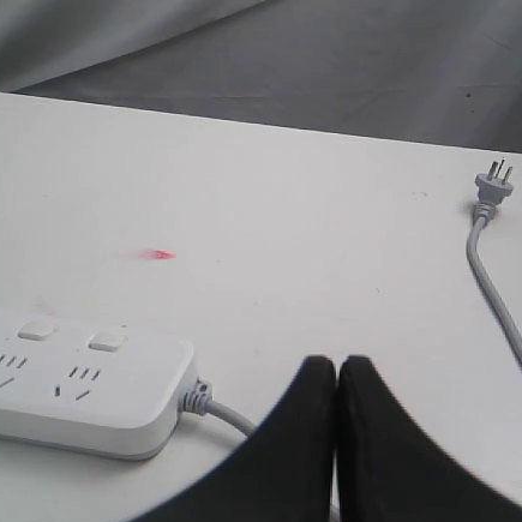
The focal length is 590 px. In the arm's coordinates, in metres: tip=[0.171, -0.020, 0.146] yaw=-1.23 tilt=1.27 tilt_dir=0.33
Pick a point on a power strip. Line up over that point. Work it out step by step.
Power strip: at (60, 384)
Where the gripper would land: below the picture
Offset right in the picture ≈ -0.130 m
Offset up in the picture ≈ 0.127 m
Picture right, in the arm's axes = (cos(yaw), sin(yaw)) = (cos(-1.23), sin(-1.23)) = (0.334, -0.942)
Picture up, in the arm's axes = (-sin(yaw), cos(yaw)) = (0.942, 0.334)
Move = offset right × picture right + offset up × picture up = -0.130 × (0.334, -0.942) + 0.127 × (0.942, 0.334) = (0.076, 0.165) m
Goal = tip + move = (0.171, -0.020) + (0.076, 0.165) = (0.247, 0.145) m
Length of the move = √(0.076² + 0.165²) = 0.182 m
Lined up before moving (within 0.02 m)? 0.182 ≥ 0.02, so no
